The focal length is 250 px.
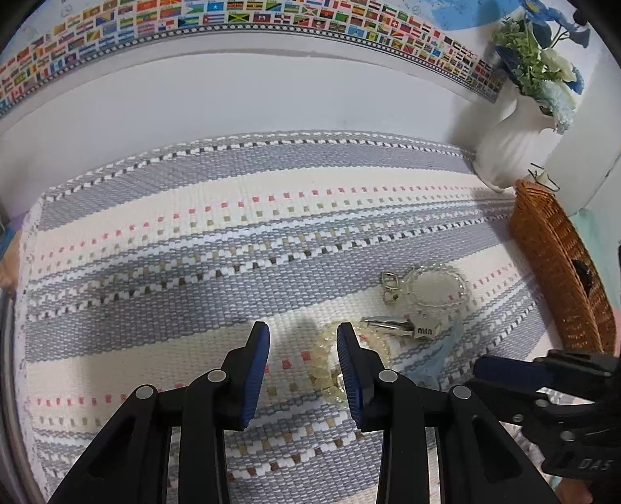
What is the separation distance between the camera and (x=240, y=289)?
15.3cm

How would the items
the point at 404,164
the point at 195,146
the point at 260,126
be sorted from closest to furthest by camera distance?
the point at 195,146
the point at 260,126
the point at 404,164

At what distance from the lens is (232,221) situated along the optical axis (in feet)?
0.59

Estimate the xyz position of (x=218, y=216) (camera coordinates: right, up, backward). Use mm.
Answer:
(-69, 27, -178)

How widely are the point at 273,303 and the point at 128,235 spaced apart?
126 millimetres

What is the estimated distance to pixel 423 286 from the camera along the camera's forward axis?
0.18 m

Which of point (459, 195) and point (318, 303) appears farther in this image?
point (459, 195)

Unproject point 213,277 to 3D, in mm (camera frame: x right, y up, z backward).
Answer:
(-64, -17, -154)

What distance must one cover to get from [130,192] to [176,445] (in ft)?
0.64

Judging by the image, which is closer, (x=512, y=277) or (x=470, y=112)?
(x=512, y=277)

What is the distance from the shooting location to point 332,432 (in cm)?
11.1

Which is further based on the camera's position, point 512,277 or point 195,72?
point 512,277

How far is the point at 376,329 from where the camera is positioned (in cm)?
15.2

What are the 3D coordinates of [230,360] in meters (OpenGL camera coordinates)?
(-0.031, -0.042, -0.087)

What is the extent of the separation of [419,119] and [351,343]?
1.068 feet

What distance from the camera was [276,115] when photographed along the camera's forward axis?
229 millimetres

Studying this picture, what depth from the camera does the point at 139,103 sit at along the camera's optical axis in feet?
0.51

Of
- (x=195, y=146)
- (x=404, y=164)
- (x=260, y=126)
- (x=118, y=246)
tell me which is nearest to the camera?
(x=118, y=246)

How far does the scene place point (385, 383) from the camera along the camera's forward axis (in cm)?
7.3

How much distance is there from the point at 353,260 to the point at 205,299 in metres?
0.11

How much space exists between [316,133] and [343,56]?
0.312 feet

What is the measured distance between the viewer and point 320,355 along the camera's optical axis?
138 mm

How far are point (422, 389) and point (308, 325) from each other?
87 mm
